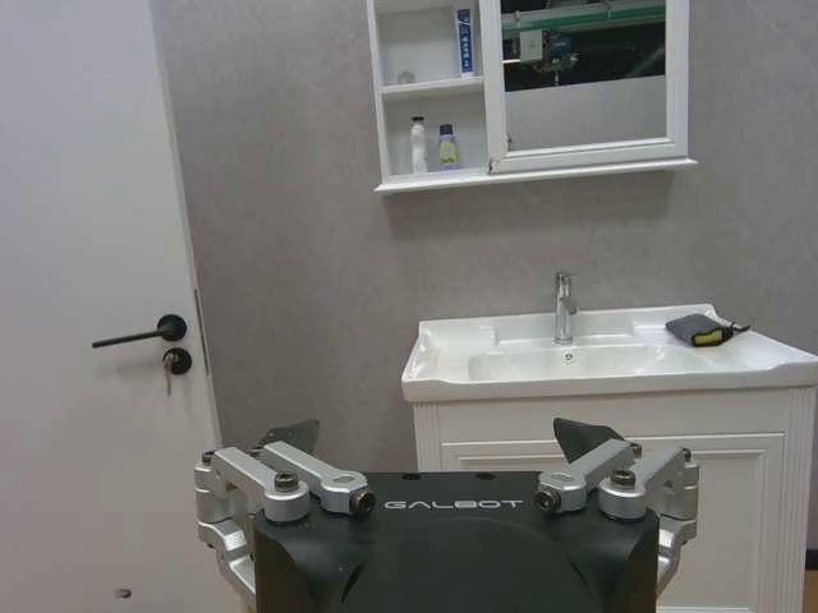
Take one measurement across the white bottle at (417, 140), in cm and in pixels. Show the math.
Physical size ≈ 14.5 cm
Opposite edges: (417, 116), (419, 172)
Size in pixels = √((419 − 417)² + (172 − 116)²) = 56 px
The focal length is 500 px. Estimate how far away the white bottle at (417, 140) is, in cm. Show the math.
Distance = focal length × physical size / size in pixels = 500 × 14.5 / 56 = 129.5 cm
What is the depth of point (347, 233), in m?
1.432
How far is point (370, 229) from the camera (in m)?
1.423
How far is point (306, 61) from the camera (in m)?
1.364
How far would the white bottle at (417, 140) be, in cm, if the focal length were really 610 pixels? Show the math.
Distance = focal length × physical size / size in pixels = 610 × 14.5 / 56 = 157.9 cm
